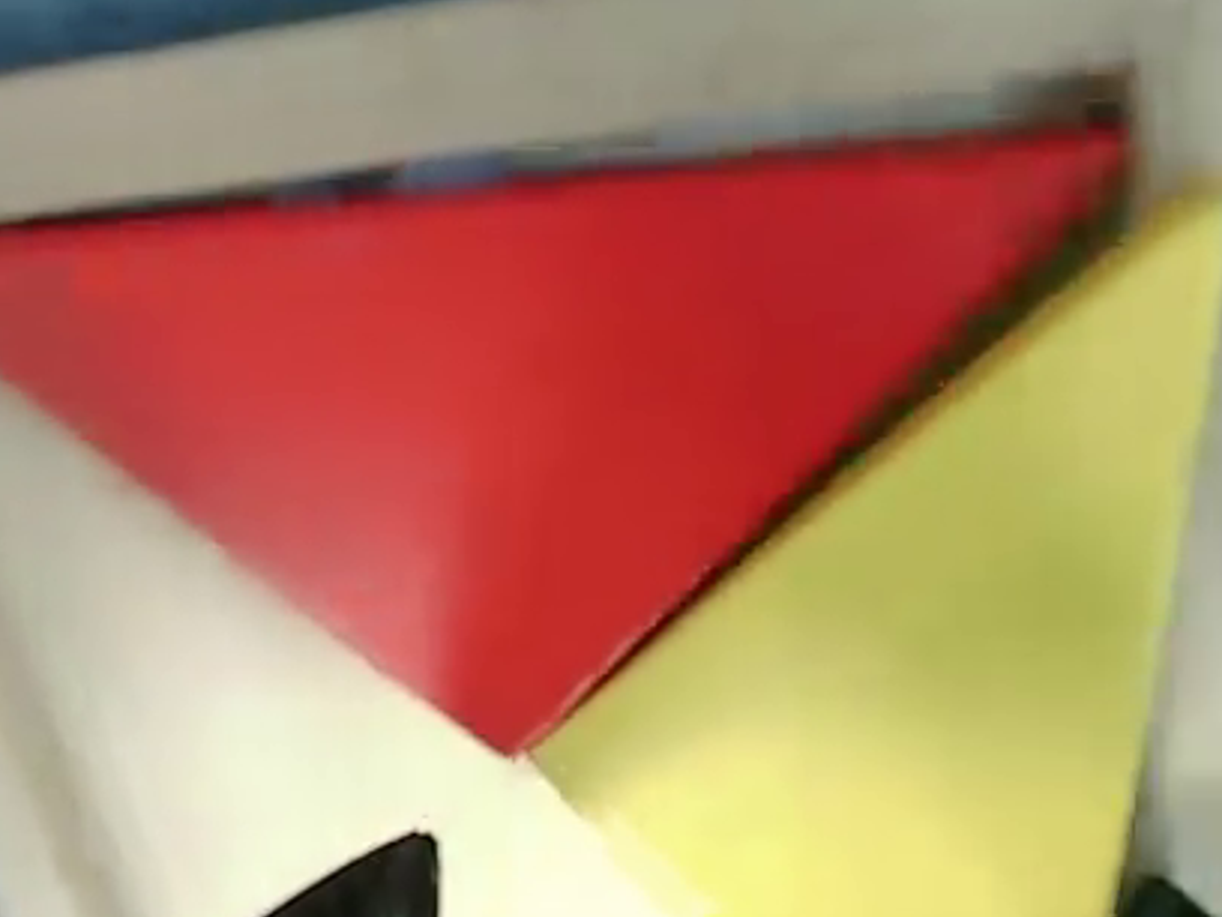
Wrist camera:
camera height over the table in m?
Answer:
0.107m
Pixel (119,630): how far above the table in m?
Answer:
0.000m
